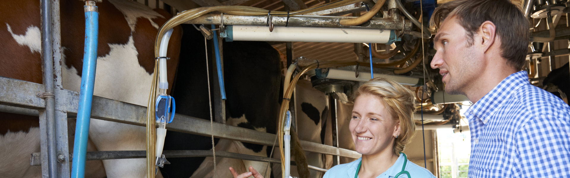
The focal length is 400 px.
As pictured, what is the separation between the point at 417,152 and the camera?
47.8 feet

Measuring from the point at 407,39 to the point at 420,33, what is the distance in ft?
3.35

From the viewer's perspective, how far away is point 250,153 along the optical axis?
3730 mm

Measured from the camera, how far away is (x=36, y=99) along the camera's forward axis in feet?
5.25

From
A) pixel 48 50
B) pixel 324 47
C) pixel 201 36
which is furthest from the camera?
pixel 324 47

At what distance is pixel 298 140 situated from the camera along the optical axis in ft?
12.9

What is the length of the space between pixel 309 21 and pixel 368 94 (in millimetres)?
592

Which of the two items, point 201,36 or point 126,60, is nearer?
point 126,60

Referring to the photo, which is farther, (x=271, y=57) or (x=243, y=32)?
(x=271, y=57)

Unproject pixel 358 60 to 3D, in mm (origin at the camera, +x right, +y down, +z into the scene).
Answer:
(859, -336, 4711)

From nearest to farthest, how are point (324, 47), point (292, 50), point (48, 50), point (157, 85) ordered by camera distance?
1. point (48, 50)
2. point (157, 85)
3. point (292, 50)
4. point (324, 47)

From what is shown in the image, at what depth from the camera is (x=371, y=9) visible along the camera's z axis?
223 centimetres

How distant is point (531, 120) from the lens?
3.29 ft

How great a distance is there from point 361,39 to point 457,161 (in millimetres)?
17571

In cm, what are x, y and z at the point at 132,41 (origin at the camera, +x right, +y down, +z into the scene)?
(-94, -29, 248)

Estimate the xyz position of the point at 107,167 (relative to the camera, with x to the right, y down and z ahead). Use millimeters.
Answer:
(-1026, 453, 2314)

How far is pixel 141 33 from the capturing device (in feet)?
8.39

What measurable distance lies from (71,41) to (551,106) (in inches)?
84.3

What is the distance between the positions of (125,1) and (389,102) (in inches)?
77.1

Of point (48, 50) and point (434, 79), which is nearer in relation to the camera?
point (48, 50)

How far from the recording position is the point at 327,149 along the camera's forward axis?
18.5ft

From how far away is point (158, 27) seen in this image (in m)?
2.70

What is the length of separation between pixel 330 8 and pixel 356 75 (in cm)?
128
